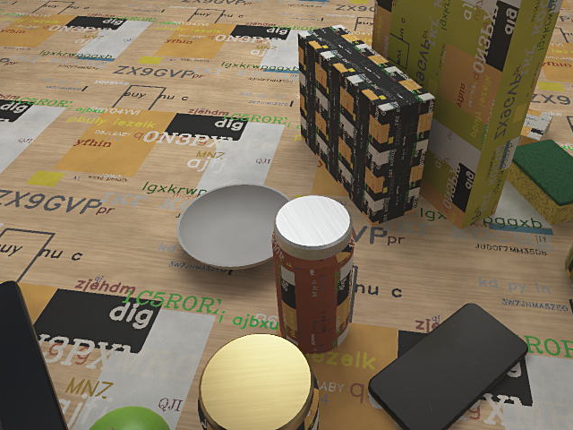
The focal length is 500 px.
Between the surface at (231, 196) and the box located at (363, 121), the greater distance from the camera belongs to the surface at (231, 196).
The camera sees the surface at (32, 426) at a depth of 41.1 centimeters.
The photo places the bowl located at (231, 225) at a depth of 58.6 centimeters.
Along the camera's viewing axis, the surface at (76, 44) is 98.8 centimeters out.
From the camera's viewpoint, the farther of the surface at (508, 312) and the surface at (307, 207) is the surface at (508, 312).
